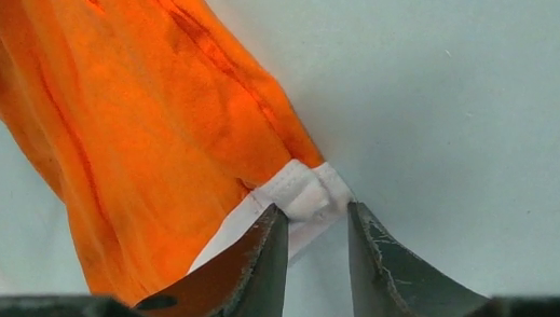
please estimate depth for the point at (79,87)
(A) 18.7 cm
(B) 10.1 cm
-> (A)
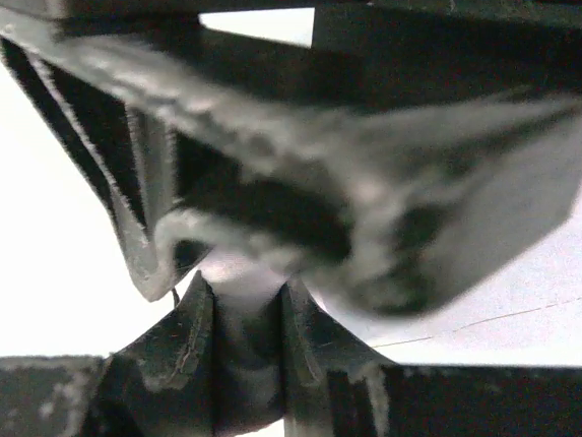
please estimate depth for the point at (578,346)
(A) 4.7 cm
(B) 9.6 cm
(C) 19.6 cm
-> (C)
